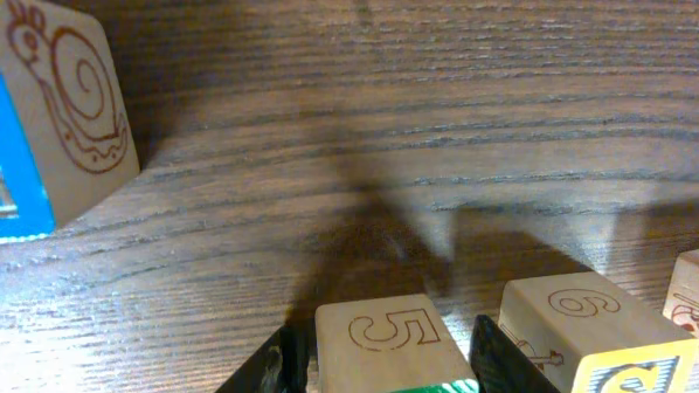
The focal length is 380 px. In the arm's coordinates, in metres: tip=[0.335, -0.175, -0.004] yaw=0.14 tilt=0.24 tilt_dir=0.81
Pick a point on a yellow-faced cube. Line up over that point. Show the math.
Yellow-faced cube: pixel (611, 352)
Where the gripper would land: (365, 326)
Offset right in the picture ≈ 0.048 m
Offset up in the picture ≈ 0.008 m (measured parallel to the ground, though from here the point appears below the landing spot)
Picture right, in the arm's axes = (cos(yaw), sin(yaw)) = (cos(0.14), sin(0.14)) = (0.990, 0.140)
Picture up, in the arm's axes = (-sin(yaw), cos(yaw)) = (-0.140, 0.990)
Move = offset right * picture right + offset up * picture up = 0.048 * (0.990, 0.140) + 0.008 * (-0.140, 0.990) = (0.046, 0.015) m
New position = tip + move = (0.335, -0.175) + (0.046, 0.015) = (0.381, -0.160) m
Distance to move = sqrt(0.046^2 + 0.015^2) = 0.048 m
Lined up to begin with (within 0.02 m)? 0.048 >= 0.02, so no
